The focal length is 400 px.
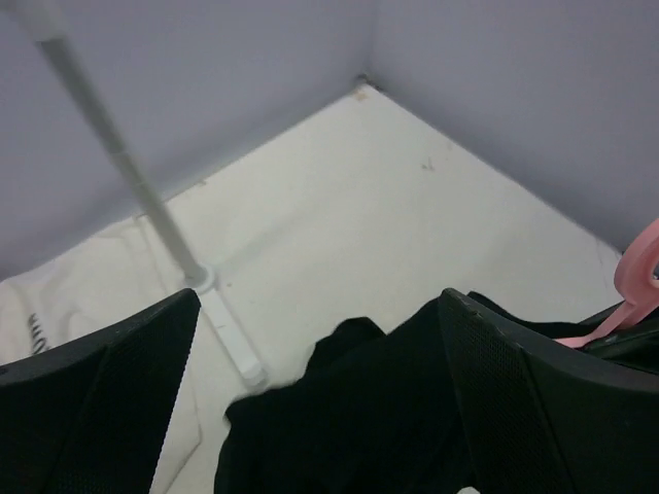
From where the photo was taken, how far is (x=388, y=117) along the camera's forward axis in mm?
858

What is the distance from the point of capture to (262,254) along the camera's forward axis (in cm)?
66.2

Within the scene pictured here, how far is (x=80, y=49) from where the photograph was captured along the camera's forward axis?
49.4 cm

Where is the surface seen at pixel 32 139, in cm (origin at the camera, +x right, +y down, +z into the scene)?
(-39.7, -14.5, 51.8)

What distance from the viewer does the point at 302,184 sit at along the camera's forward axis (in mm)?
745

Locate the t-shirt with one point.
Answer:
(350,412)

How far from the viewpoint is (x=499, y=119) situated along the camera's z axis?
0.780 meters

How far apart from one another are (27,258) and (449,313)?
713 millimetres

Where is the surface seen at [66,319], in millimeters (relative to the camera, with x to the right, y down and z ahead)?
(-387, 99, 570)

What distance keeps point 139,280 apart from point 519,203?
0.676m

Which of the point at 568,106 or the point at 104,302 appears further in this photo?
the point at 568,106

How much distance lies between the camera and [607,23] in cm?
56.9

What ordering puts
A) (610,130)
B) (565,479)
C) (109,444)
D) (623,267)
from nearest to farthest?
(565,479) < (109,444) < (623,267) < (610,130)

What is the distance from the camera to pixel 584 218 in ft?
2.508

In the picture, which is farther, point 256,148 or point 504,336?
point 256,148

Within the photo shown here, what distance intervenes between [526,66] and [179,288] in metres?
0.685

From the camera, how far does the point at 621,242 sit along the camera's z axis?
73.5cm

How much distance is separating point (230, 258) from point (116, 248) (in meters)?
0.185
